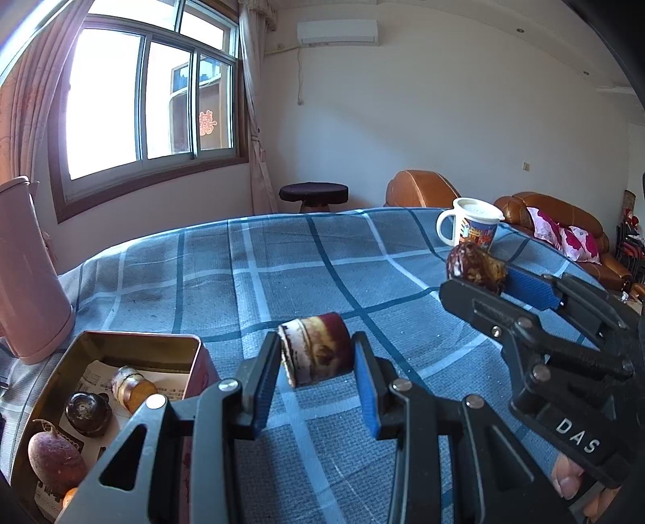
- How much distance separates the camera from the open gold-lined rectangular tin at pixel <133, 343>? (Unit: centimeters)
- approx. 16.2 cm
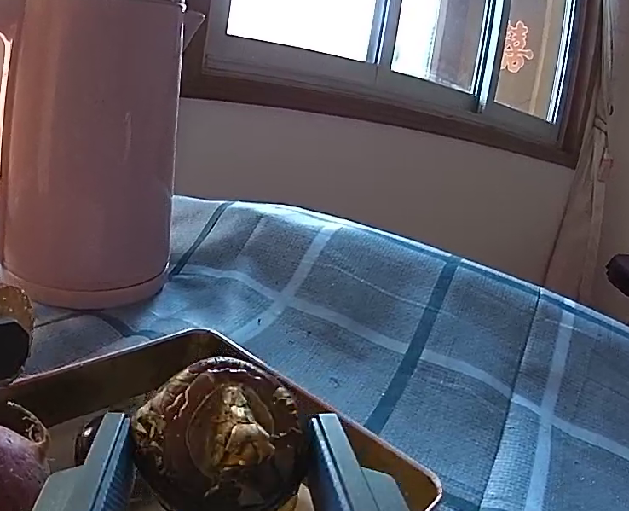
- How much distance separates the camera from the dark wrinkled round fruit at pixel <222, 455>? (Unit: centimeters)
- approx. 9.7 cm
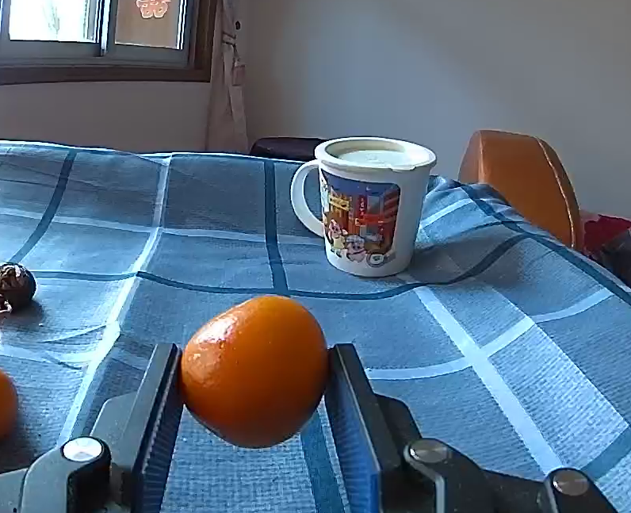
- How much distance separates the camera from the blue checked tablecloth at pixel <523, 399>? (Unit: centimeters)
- approx. 22.6 cm
